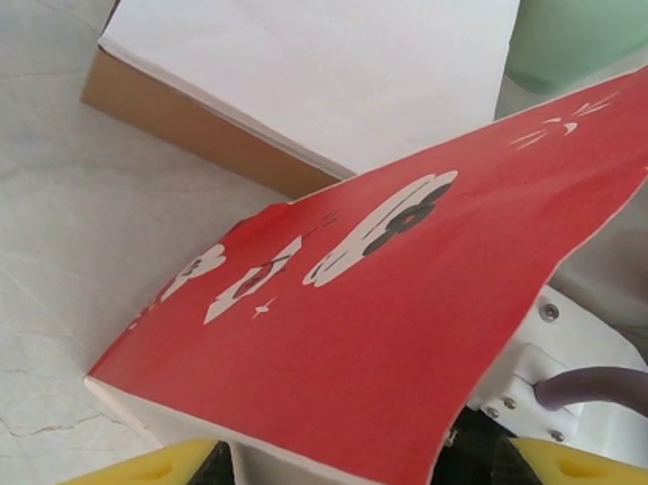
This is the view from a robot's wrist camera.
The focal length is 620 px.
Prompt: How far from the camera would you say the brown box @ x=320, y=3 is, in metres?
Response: Its depth is about 0.303 metres.

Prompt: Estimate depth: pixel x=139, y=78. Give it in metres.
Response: Looks like 0.265 metres.

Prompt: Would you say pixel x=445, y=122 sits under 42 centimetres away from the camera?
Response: Yes.

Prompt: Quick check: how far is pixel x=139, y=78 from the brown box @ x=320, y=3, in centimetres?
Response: Somewhere around 9.9 centimetres.

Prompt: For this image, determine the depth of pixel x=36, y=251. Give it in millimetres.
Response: 283 millimetres.

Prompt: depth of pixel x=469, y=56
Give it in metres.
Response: That's 0.345 metres.

